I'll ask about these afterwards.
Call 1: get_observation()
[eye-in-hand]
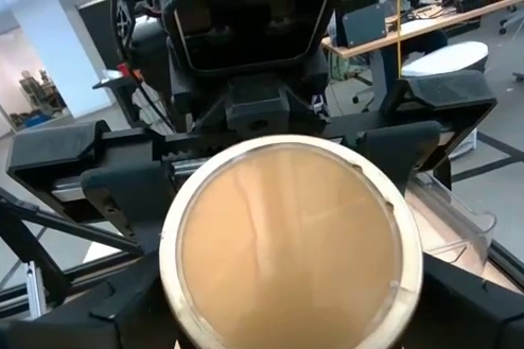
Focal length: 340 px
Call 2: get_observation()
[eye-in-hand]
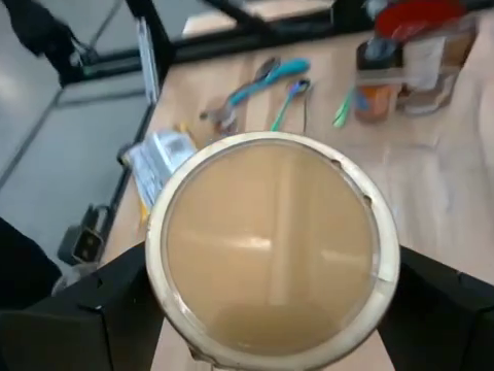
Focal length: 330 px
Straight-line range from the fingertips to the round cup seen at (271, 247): three centimetres.
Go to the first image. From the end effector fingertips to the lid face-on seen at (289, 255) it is three centimetres.
